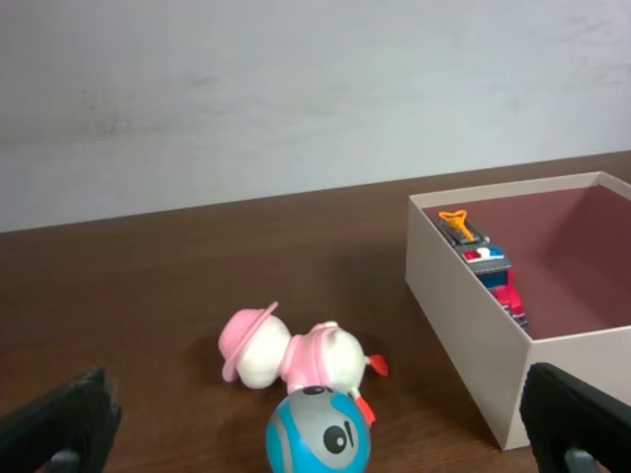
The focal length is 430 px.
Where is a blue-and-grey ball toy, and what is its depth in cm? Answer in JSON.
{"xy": [317, 428], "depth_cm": 22.0}
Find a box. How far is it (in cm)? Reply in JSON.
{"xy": [627, 267], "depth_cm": 37.3}
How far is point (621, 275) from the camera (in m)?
0.382
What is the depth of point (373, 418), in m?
0.278
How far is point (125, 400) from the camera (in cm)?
31.6
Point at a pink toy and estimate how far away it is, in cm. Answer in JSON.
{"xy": [317, 359], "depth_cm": 28.4}
